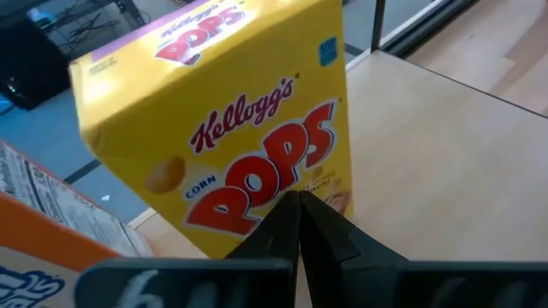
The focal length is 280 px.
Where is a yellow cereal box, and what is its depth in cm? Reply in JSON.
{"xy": [210, 94], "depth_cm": 7.0}
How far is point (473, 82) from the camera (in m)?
0.26
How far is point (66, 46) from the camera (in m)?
2.20
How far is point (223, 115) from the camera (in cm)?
7.5
